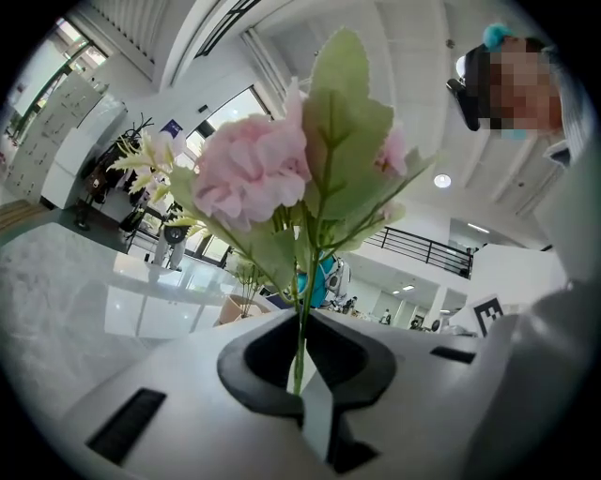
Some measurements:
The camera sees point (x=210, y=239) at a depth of 334.6 cm.
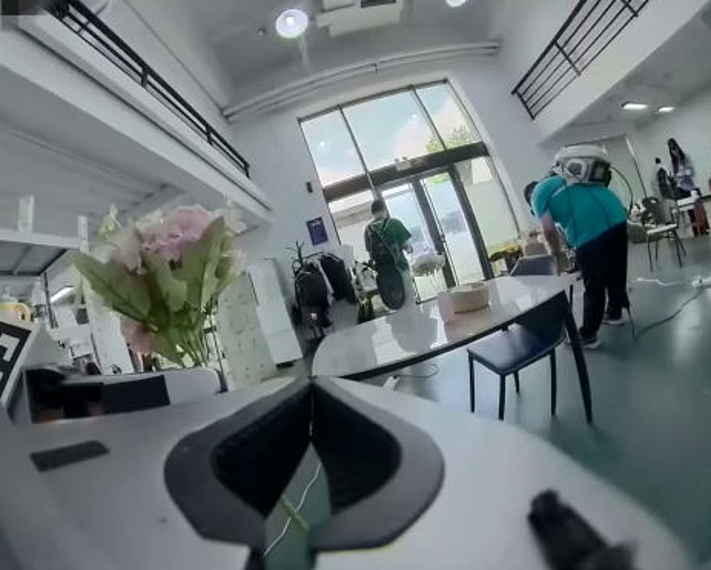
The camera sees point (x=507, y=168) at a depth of 407.3 cm.
